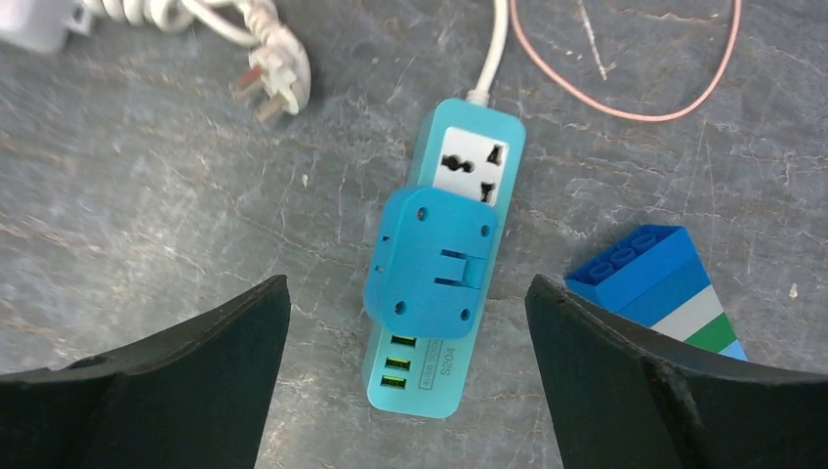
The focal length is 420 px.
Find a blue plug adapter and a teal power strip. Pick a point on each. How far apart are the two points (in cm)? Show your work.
Blue plug adapter: pixel (433, 248), depth ≈ 18.1 cm
Teal power strip: pixel (473, 137), depth ≈ 20.9 cm
Offset across the image ≈ 5.8 cm
Depth offset = 20.9 - 18.1 = 2.8 cm
Distance = √(offset across the image² + depth offset²) = √(5.8² + 2.8²) = 6.4 cm
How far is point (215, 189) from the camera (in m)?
0.22
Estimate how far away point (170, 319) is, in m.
0.22
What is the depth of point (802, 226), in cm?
28.6
